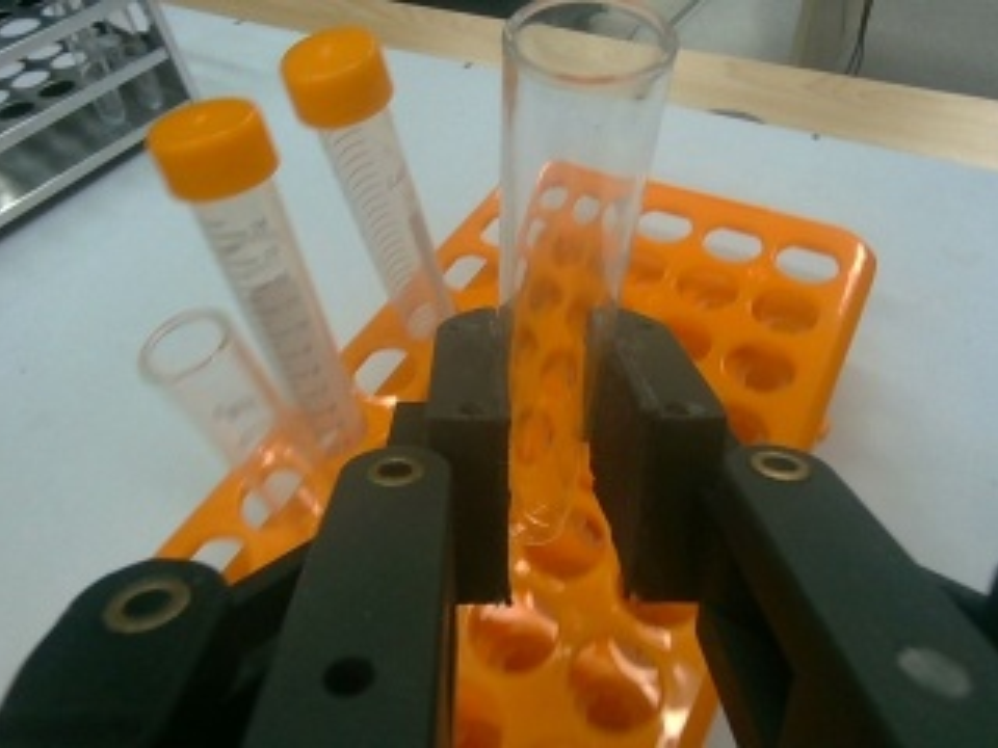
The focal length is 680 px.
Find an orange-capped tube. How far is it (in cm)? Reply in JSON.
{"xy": [207, 141], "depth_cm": 11.7}
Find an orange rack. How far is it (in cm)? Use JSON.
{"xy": [578, 662], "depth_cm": 13.4}
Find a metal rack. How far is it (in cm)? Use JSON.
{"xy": [1, 91], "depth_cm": 32.8}
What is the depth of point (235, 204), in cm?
12.4
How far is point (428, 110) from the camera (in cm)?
37.3
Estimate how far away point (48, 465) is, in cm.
24.1
